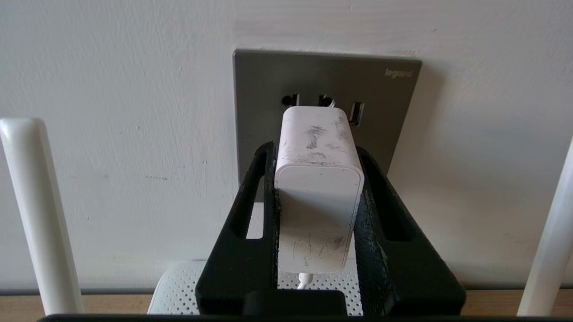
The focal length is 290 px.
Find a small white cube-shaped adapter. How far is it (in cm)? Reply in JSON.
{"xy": [319, 175], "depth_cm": 9.6}
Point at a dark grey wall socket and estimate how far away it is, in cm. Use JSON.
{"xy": [361, 84], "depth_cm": 14.1}
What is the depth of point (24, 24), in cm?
13.1
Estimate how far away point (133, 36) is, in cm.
13.5
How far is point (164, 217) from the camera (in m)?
0.196
